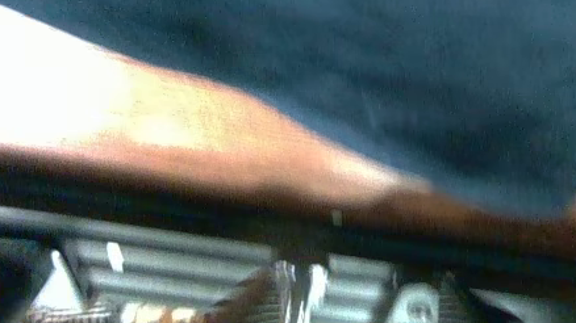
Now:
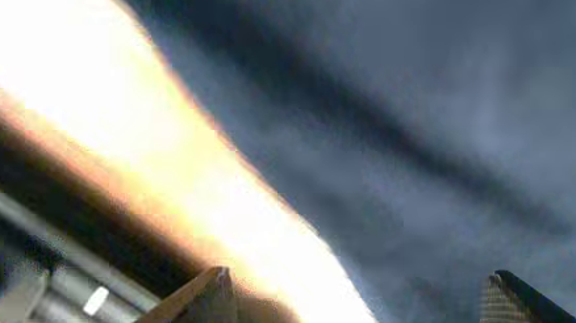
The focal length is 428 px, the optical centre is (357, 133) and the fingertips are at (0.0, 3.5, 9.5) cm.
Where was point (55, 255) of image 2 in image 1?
[54, 235]
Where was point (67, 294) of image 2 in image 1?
[91, 261]
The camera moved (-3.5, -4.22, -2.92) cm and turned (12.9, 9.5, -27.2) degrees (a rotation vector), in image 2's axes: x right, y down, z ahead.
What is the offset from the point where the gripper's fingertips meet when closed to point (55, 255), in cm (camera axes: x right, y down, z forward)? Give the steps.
Match in image 1: (54, 235)
Lens distortion: small
With the camera's turn undone = (54, 235) rotated by (-12.9, -9.5, 27.2) degrees = (-126, 159)
Disparity in x = -126 − 55 = -181 px
Pixels from centre = -126 − 357 = -483 px
Depth = (focal length × move right − pixels from centre × move ahead) ÷ disparity = (428 × (-3.5) − (-483) × (-2.92)) ÷ (-181) = (-1498 − 1410.36) ÷ (-181) = -2908.36 ÷ (-181) = 16.1 cm
Right of the camera = (x − centre x) × depth ÷ focal length = (55 − 357) × 16.1 ÷ 428 = -11.4 cm
Down from the camera = (y − centre y) × depth ÷ focal length = (255 − 133) × 16.1 ÷ 428 = 4.6 cm
From the fingertips = (right, down, depth) − fingertips = (-11.4, 4.6, 16.1) − (0.0, 3.5, 9.5) = (-11.4, 1.1, 6.6) cm
Between the fingers? no
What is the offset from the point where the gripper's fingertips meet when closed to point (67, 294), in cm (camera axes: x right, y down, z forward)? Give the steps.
Match in image 1: (91, 261)
Lens distortion: small
With the camera's turn undone = (91, 261) rotated by (-12.9, -9.5, 27.2) degrees = (-104, 207)
Disparity in x = -104 − 67 = -171 px
Pixels from centre = -104 − 357 = -461 px
Depth = (focal length × move right − pixels from centre × move ahead) ÷ disparity = (428 × (-3.5) − (-461) × (-2.92)) ÷ (-171) = (-1498 − 1346.12) ÷ (-171) = -2844.12 ÷ (-171) = 16.6 cm
Right of the camera ≈ -11.4 cm
Down from the camera ≈ 6.4 cm
From the fingertips = (right, down, depth) − fingertips = (-11.4, 6.4, 16.6) − (0.0, 3.5, 9.5) = (-11.4, 2.9, 7.1) cm
Between the fingers? no
